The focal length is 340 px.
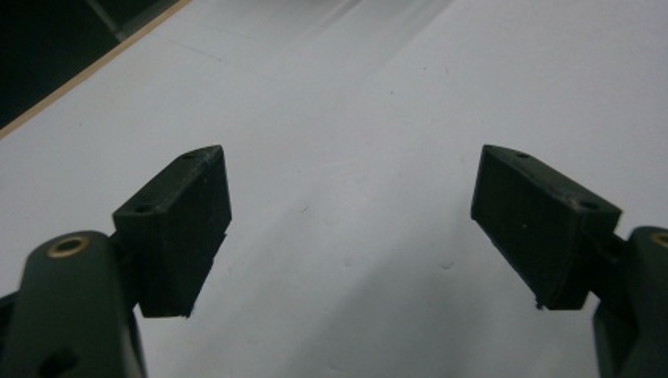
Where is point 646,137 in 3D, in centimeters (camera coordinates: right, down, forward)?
(11.3, -1.8, 12.2)

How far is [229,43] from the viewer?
27.8 cm

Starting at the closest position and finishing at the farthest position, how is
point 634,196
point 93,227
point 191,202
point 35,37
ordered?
point 191,202 < point 634,196 < point 93,227 < point 35,37

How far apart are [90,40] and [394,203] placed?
1.56m

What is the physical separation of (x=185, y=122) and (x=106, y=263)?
0.18m

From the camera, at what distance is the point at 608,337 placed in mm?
66

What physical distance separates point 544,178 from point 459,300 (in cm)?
4.9

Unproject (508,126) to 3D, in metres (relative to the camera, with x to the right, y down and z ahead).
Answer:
(0.074, -0.026, 0.143)

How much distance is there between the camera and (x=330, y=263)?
0.13 meters

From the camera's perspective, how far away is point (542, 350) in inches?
3.78

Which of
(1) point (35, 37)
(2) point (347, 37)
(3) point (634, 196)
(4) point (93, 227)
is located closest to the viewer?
(3) point (634, 196)

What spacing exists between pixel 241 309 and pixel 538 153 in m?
0.13

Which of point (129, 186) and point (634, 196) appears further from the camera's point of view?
point (129, 186)

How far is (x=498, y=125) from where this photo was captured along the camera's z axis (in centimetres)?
14.5

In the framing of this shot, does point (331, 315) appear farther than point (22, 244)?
No

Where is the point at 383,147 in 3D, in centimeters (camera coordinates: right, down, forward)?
(2.4, -1.9, 15.9)

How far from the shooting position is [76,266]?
6.2 centimetres

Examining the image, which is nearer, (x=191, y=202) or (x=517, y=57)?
(x=191, y=202)

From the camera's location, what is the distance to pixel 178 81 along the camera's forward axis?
267mm

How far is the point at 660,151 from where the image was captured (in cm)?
11.8

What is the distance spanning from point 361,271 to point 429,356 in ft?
0.12

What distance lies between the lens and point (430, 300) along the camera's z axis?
0.373ft

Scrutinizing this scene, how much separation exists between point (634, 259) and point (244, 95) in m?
0.21
